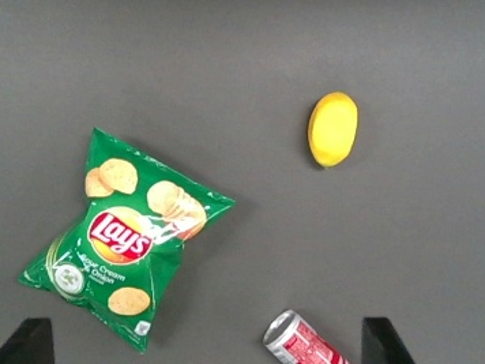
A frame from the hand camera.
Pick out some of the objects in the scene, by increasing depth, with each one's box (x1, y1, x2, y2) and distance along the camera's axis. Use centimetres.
yellow lemon: [308, 91, 358, 168]; 53.5 cm
green chip bag: [19, 128, 234, 352]; 54.2 cm

